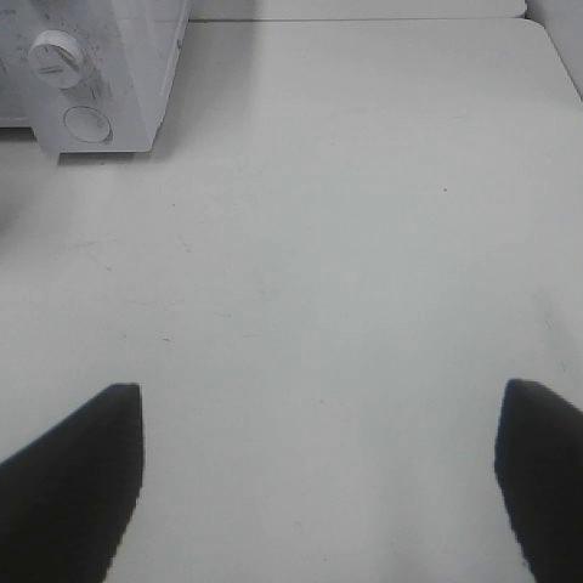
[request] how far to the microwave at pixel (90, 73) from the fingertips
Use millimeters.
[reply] roughly 415 millimeters
